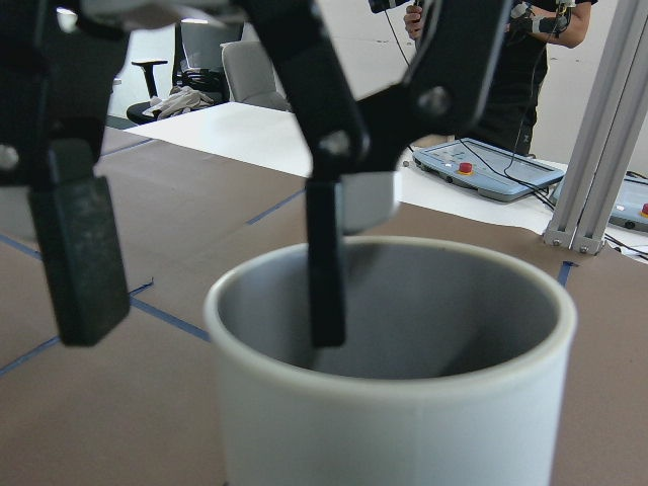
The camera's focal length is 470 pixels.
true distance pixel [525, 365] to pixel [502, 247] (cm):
56.4
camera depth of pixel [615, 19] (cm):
48.3
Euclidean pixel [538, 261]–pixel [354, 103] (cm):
55.4
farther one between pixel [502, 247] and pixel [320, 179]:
pixel [502, 247]
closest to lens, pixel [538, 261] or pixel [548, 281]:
pixel [548, 281]
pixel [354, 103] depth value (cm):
10.4
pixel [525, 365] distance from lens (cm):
9.1
